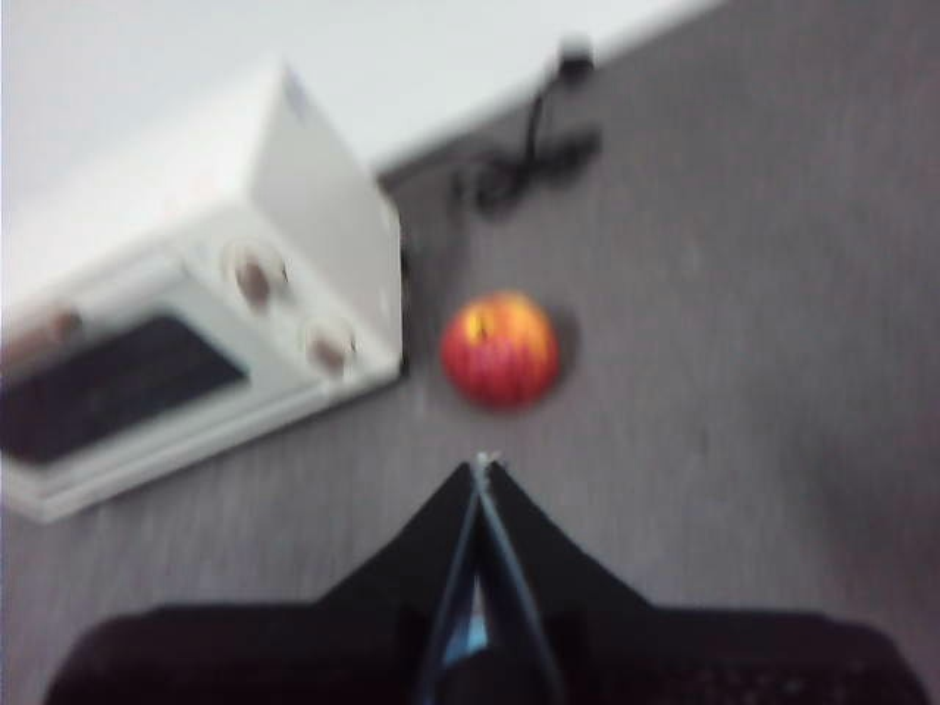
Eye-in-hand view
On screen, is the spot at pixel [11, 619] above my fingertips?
no
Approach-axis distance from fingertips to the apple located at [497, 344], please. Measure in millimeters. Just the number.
265
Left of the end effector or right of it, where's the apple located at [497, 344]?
right
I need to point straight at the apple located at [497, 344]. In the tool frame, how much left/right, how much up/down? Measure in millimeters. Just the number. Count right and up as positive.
[10, -71]
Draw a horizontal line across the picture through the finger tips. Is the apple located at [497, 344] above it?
yes
